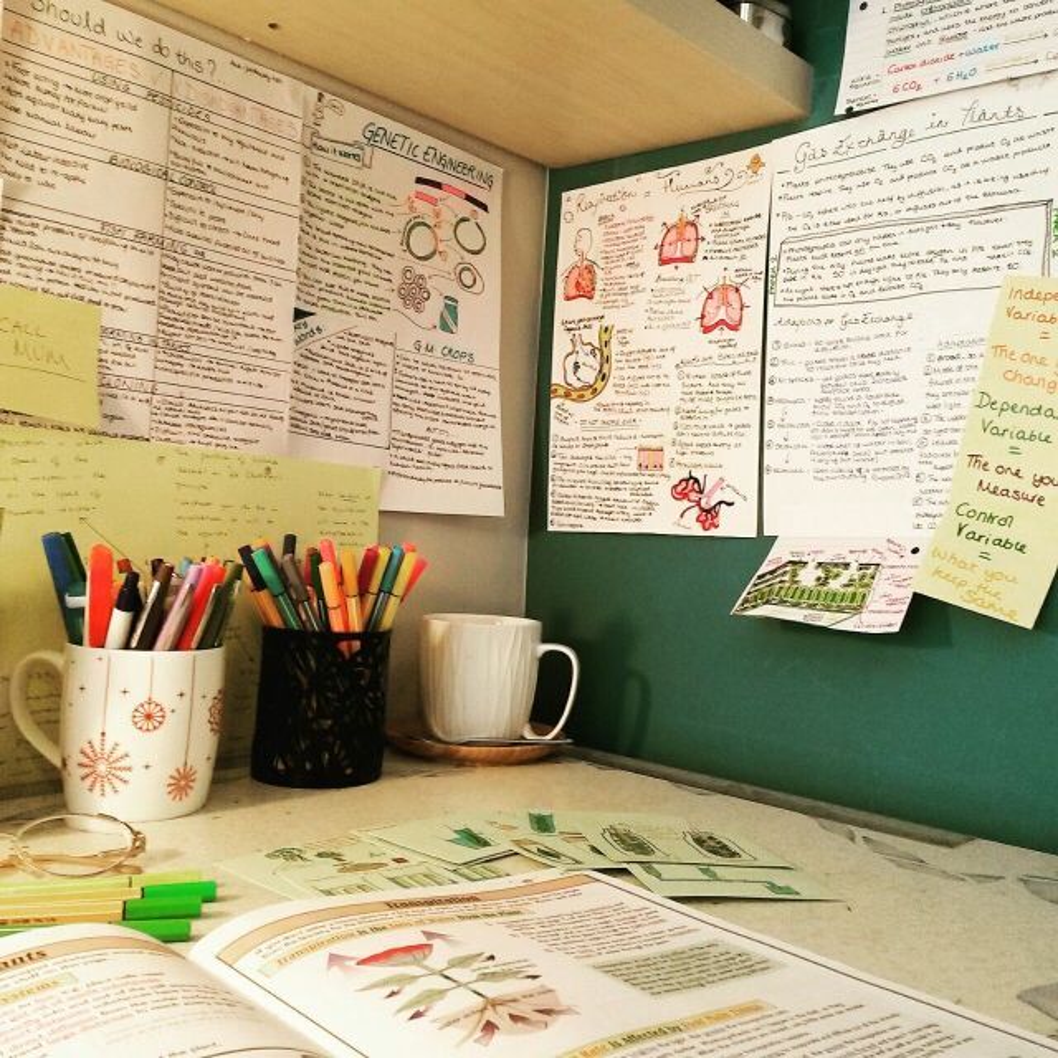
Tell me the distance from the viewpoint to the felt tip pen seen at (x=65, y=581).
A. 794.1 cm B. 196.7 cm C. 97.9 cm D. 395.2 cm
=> C.
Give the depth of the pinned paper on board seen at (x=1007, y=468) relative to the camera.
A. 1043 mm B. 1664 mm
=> A.
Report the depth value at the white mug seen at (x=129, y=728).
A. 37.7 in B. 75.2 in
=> A.
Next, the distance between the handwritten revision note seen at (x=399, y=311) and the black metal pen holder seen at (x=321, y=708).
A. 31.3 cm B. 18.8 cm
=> A.
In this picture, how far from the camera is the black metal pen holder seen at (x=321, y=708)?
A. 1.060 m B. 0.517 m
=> A.
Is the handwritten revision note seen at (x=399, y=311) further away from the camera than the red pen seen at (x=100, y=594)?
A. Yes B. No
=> A.
